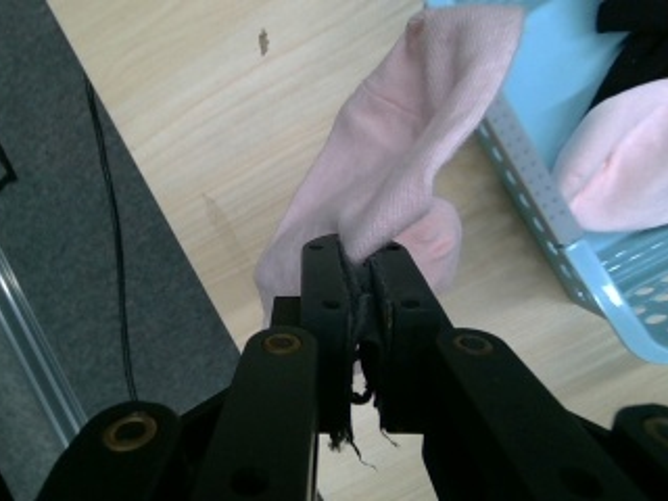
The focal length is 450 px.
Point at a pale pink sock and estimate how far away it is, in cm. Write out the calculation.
Pixel: (654, 172)
Endpoints: (650, 84), (664, 224)
Apparent size = √((664 - 650)² + (224 - 84)²) = 141 px
Real size ≈ 7.5 cm
Distance from the camera = focal length · real size / apparent size = 450 · 7.5 / 141 = 23.9 cm
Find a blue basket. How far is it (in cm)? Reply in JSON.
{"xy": [662, 278], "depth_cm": 24.3}
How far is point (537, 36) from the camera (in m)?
0.260
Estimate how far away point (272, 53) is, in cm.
28.1
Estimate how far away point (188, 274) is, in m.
0.942
